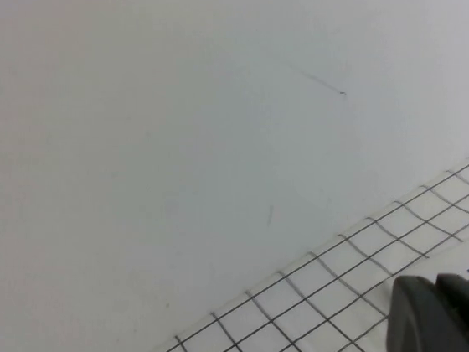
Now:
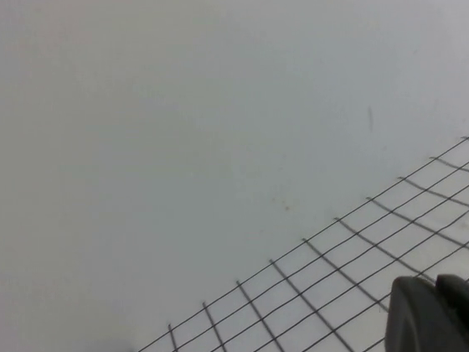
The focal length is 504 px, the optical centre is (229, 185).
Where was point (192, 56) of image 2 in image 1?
[99, 148]
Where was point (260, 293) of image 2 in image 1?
out of view
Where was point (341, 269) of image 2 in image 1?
out of view
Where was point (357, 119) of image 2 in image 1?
[257, 216]
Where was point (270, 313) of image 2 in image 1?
out of view
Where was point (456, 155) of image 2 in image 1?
[334, 255]
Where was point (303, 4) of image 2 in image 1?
[232, 102]
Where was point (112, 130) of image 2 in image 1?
out of view
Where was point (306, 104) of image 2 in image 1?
[212, 201]
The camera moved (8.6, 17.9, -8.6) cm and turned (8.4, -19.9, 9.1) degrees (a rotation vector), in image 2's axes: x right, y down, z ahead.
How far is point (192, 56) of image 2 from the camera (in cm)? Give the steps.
In image 1: (99, 148)
Lens distortion: small
Without the rotation = (99, 148) rotated by (-8.4, 19.9, -9.1) degrees = (278, 229)
Shift in y = 229 - 56 = 173 px
Pixels from centre = 229 - 185 = 44 px
Depth = (focal length * move down - pixels from centre * move ahead) / shift = (504 * 17.9 - 44 * (-8.6)) / 173 = (9021.6 - (-378.4)) / 173 = 9400 / 173 = 54.3 cm
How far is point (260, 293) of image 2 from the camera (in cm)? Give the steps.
In image 1: out of view, so can't triangulate
Depth: about 57.6 cm
